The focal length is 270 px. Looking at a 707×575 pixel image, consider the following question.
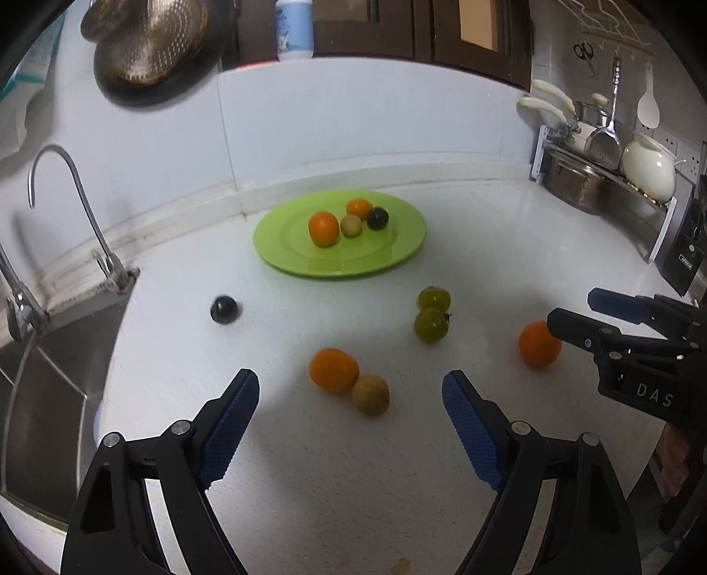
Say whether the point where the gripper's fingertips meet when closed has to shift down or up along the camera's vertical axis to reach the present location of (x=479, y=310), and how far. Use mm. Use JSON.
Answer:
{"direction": "up", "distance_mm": 25}

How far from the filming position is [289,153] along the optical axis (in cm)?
38.8

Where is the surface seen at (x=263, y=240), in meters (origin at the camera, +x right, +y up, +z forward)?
(-0.107, 0.073, 0.317)

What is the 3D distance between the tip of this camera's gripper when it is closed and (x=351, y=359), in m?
0.06

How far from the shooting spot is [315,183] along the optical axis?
42.6 centimetres

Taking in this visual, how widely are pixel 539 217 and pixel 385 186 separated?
303 millimetres

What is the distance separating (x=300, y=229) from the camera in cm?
35.2

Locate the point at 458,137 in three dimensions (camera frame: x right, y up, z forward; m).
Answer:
(0.224, 0.337, 0.460)

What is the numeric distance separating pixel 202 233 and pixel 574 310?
0.53 metres

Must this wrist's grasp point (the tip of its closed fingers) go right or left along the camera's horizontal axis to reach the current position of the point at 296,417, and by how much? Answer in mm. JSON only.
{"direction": "left", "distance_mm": 38}

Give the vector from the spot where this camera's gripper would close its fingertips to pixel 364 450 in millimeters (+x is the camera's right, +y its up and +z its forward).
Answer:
(9, -63, 28)

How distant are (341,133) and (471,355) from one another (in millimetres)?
391

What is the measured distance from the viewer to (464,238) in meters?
0.34

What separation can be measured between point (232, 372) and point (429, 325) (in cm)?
16.5

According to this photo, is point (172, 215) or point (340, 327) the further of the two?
point (172, 215)

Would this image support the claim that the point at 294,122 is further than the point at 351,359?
Yes

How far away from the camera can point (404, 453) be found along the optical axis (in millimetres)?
155

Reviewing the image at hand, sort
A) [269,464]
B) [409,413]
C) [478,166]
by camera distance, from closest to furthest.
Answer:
1. [269,464]
2. [409,413]
3. [478,166]

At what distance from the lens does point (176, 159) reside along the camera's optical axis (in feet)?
1.05

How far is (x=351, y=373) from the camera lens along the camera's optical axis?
0.585 feet

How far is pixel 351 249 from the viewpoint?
0.31 meters

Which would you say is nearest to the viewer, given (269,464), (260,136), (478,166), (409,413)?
(269,464)

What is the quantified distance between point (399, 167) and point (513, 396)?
42.6 centimetres

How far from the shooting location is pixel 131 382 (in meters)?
0.19

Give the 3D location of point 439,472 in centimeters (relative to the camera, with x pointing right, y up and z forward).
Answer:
(5.7, -11.1, 14.2)

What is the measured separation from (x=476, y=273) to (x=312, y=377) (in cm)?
21.6

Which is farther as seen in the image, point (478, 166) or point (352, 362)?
point (478, 166)
